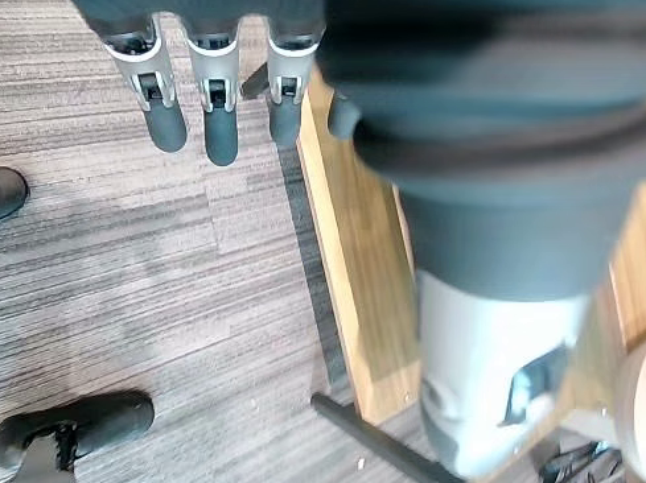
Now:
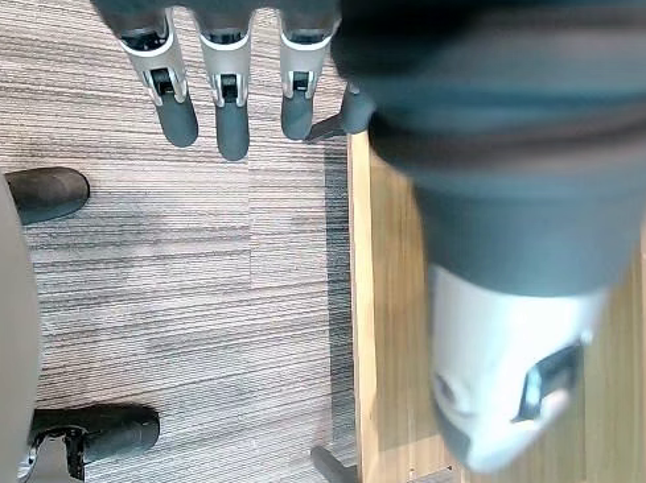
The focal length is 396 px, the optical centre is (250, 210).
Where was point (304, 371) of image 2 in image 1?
[289, 324]
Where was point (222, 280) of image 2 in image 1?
[188, 252]
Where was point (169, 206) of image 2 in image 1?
[117, 188]
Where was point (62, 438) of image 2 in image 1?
[52, 436]
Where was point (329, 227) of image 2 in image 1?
[287, 180]
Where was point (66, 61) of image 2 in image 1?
out of view
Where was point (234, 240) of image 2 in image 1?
[192, 210]
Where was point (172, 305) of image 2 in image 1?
[141, 286]
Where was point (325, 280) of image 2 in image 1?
[293, 232]
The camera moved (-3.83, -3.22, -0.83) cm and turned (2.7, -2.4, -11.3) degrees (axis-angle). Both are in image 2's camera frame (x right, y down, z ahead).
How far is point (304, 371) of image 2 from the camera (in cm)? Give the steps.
Match in image 1: (289, 324)
Lens distortion: small
Without the rotation = (289, 324) rotated by (-2.7, 2.4, 11.3) degrees = (281, 352)
Shift in x = 281 - 304 = -23 px
Pixels from centre = 281 - 250 = 31 px
Depth = (focal length * move right - pixels from centre * move ahead) / shift = (396 * (-3.83) - 31 * (-0.83)) / (-23) = (-1516.68 - (-25.73)) / (-23) = -1490.95 / (-23) = 64.8 cm
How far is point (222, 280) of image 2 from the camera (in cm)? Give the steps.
Match in image 1: (188, 252)
Lens distortion: small
Without the rotation = (188, 252) rotated by (-2.7, 2.4, 11.3) degrees = (196, 259)
Shift in x = 196 - 222 = -26 px
Pixels from centre = 196 - 250 = -54 px
Depth = (focal length * move right - pixels from centre * move ahead) / shift = (396 * (-3.83) - (-54) * (-0.83)) / (-26) = (-1516.68 - 44.82) / (-26) = -1561.5 / (-26) = 60.1 cm
